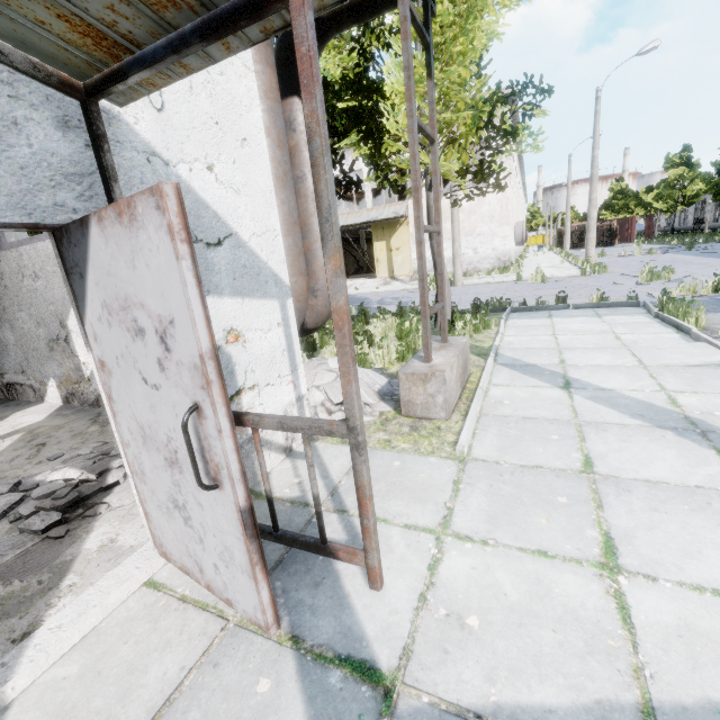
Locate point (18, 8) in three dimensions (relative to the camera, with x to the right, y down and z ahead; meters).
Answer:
(-1.44, -1.48, 1.52)

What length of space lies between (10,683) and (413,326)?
8.14 m

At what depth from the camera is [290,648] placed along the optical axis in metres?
1.90

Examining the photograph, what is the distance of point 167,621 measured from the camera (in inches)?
84.1

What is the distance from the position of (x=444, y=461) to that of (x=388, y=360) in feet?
10.7

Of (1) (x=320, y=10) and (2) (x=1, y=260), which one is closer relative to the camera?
(1) (x=320, y=10)

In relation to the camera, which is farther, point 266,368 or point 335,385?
point 335,385

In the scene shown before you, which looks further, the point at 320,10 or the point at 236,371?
the point at 236,371

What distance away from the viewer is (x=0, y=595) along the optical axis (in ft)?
7.69

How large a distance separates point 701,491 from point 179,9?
14.0 ft

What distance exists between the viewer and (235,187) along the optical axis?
3160 mm

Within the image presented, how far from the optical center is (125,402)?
6.81 feet

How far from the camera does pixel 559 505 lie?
2.68 metres

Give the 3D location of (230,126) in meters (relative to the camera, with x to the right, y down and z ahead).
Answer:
(-1.12, -2.01, 3.09)

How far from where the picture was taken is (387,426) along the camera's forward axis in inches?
167

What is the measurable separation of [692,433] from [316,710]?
3.85 meters

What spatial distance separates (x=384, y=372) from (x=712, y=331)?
5.82 m

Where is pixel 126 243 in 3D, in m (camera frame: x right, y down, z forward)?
(-1.01, -0.50, 1.55)

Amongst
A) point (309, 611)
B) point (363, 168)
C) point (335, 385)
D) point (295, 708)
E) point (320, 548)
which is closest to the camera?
point (295, 708)

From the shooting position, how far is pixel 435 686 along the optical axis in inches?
65.2

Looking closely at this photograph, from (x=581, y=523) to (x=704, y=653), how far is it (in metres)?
0.86

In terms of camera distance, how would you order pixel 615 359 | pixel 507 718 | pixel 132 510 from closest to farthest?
pixel 507 718 < pixel 132 510 < pixel 615 359

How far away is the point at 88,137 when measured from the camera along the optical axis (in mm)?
2107
